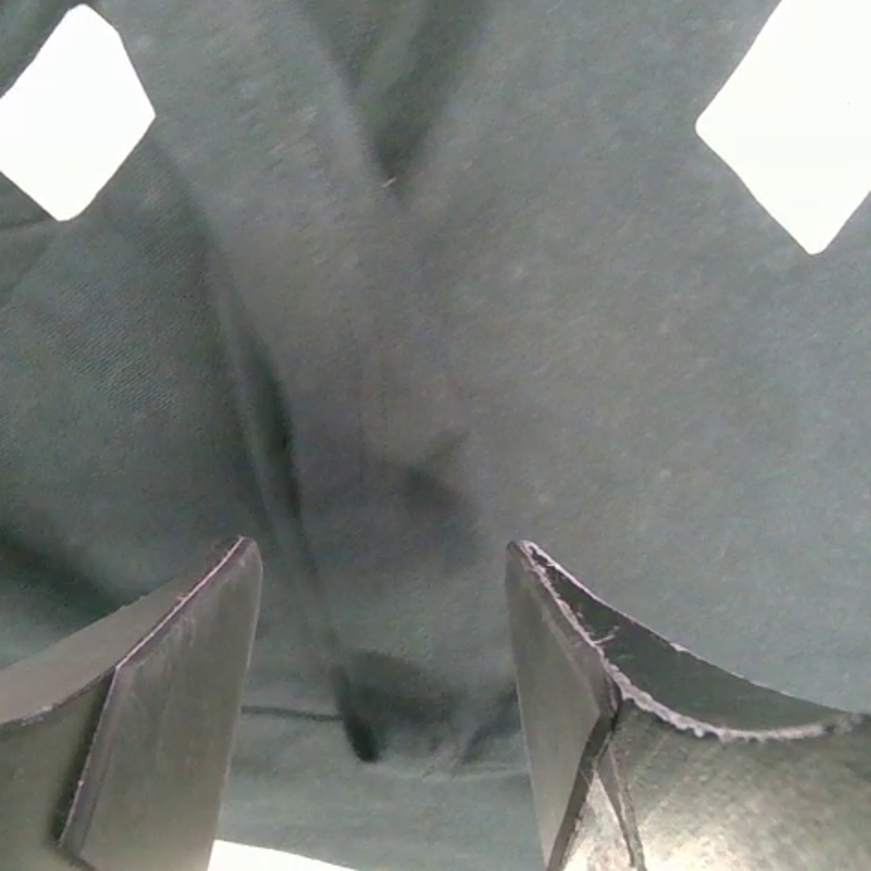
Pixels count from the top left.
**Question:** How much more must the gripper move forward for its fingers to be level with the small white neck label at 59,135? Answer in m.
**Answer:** approx. 0.045 m

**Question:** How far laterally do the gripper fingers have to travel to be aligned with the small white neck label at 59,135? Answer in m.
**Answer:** left by 0.056 m

